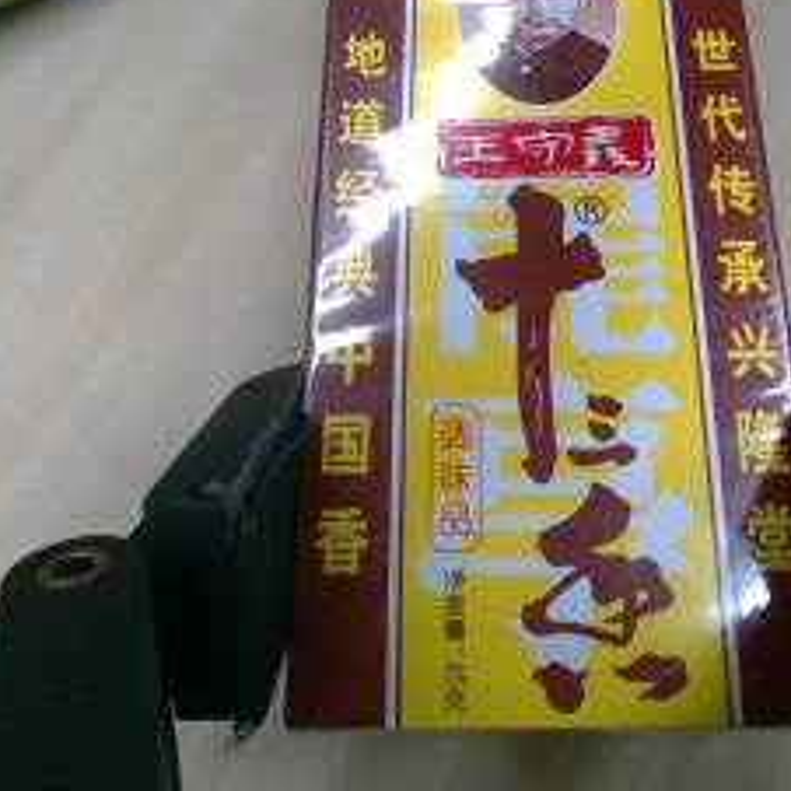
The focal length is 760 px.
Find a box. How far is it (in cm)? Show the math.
Pixel: (554, 533)
Endpoints: (309, 339), (789, 339)
Size in the image = 789 − 309 = 480 px
Real size ≈ 5.2 cm
Distance from the camera = focal length × real size ÷ size in the image = 760 × 5.2 ÷ 480 = 8.2 cm
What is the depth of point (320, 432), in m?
0.080
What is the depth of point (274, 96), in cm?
13.3
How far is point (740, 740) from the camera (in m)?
0.097
